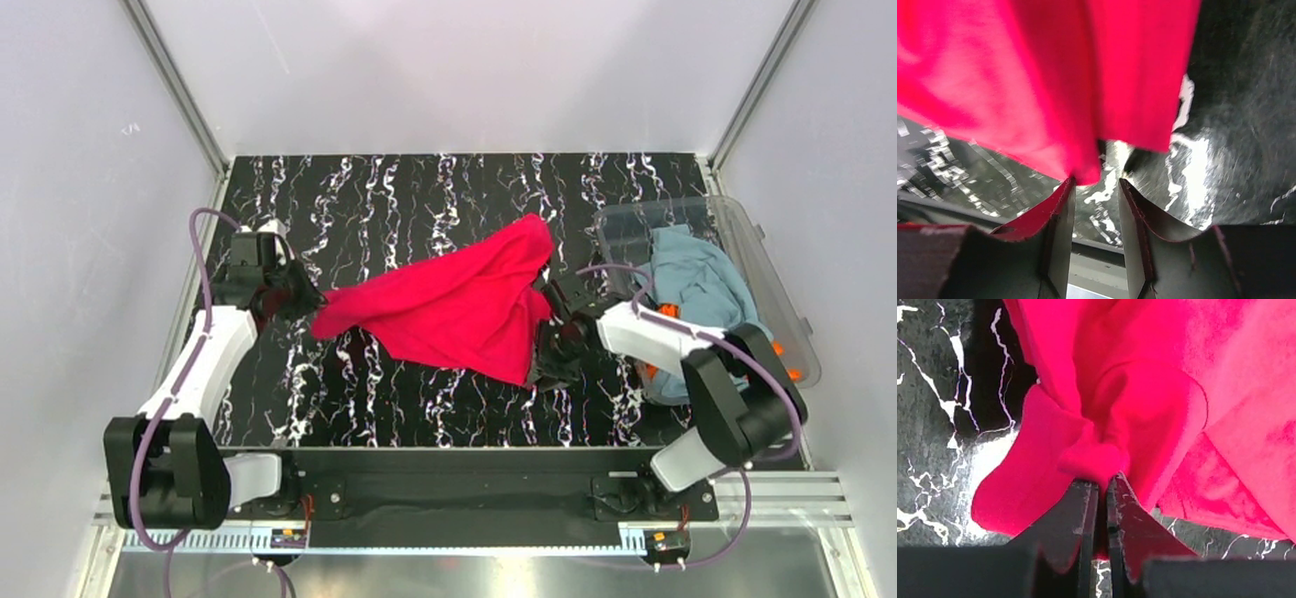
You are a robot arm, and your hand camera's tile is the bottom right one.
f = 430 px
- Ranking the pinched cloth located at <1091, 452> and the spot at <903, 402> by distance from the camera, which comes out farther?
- Of the pinched cloth located at <1091, 452> and the spot at <903, 402>, the more remote from the camera is the spot at <903, 402>.
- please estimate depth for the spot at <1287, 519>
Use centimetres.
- The depth of the spot at <1287, 519> is 34.2 centimetres.
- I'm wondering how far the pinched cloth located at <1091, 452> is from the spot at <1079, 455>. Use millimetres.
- Measured in 3D, the distance from the spot at <1079, 455> to the pinched cloth located at <1091, 452> is 4 millimetres.
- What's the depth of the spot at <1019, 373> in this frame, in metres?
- In this image, the depth of the spot at <1019, 373> is roughly 0.240 metres.
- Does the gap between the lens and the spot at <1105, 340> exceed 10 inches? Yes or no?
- no
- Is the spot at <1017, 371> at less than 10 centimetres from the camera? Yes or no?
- no
